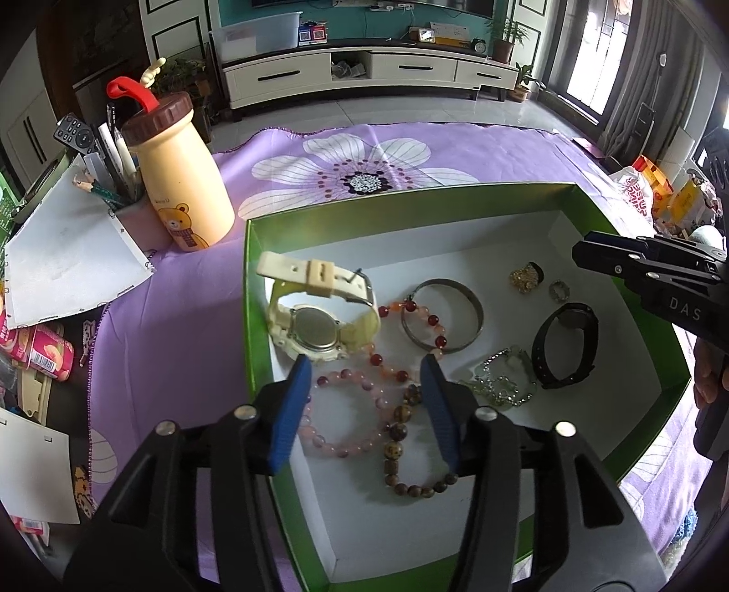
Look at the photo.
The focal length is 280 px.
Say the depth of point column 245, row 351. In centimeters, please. About 10.6 centimeters
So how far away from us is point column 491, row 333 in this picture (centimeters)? About 19.0 centimeters
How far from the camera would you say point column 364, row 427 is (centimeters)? About 15.4 centimeters
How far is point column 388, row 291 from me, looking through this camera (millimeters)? About 207 millimeters
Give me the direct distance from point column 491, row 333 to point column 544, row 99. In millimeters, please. About 2971 millimeters
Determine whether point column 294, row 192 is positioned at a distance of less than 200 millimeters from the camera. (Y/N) N
